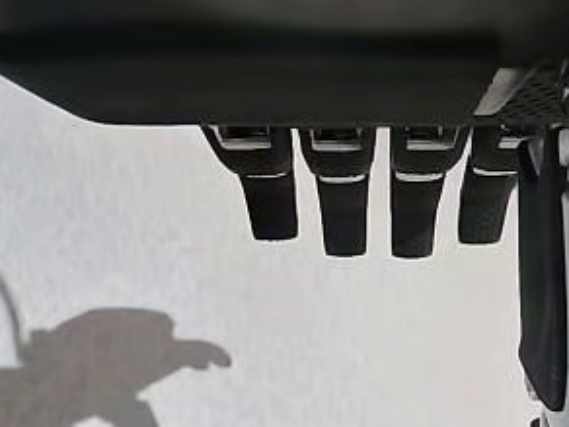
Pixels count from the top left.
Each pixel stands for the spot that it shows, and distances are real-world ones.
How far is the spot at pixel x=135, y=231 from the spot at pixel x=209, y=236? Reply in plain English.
The actual distance between the spot at pixel x=135, y=231 and the spot at pixel x=209, y=236 is close to 7.2 centimetres.

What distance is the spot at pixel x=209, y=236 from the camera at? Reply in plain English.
The camera sees the spot at pixel x=209, y=236 at a depth of 66.7 centimetres.

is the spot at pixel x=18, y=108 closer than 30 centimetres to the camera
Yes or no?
No.

